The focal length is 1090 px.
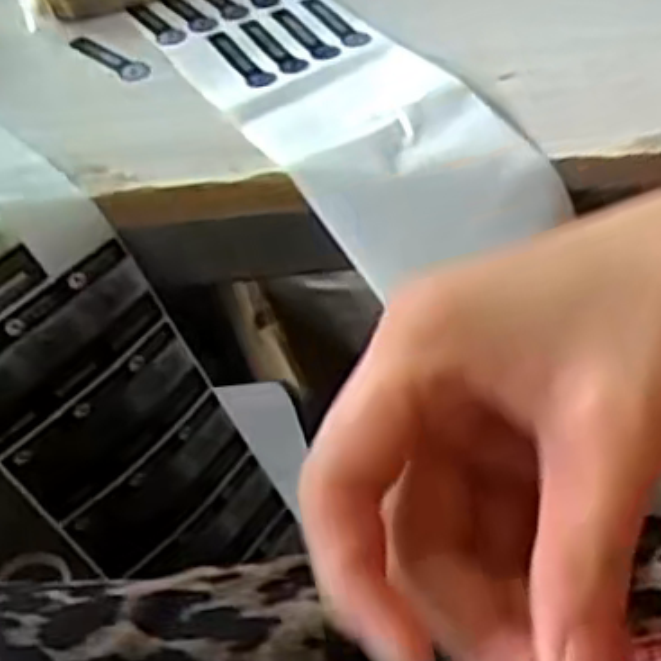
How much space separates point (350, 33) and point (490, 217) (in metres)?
0.131

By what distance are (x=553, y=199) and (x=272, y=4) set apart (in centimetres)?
19.0

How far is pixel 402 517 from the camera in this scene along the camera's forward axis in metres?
0.255

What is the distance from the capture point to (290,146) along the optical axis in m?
0.479

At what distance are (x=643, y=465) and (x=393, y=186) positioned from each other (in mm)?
261

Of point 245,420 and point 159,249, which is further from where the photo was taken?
point 245,420

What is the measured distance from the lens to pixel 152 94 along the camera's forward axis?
525 millimetres

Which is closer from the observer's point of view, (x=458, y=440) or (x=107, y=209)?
(x=458, y=440)

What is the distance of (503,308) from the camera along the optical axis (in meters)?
0.248

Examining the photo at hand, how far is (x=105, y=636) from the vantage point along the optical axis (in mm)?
370

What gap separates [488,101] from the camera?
49.8cm

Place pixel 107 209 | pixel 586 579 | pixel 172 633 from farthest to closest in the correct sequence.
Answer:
1. pixel 107 209
2. pixel 172 633
3. pixel 586 579

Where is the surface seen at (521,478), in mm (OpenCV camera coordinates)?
(47, 36, 271)

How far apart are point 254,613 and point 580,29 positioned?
1.093 feet

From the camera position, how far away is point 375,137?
1.587 feet

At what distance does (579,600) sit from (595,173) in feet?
0.940

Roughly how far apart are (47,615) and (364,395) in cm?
18.9

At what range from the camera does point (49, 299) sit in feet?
1.550

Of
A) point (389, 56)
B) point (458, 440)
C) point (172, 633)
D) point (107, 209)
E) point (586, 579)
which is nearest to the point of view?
point (586, 579)

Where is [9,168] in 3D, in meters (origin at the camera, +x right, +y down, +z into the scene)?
(-0.144, -0.073, 0.491)

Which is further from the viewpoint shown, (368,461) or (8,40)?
(8,40)

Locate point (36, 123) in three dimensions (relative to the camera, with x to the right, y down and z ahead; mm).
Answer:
(-138, -97, 510)

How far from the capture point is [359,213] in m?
0.479
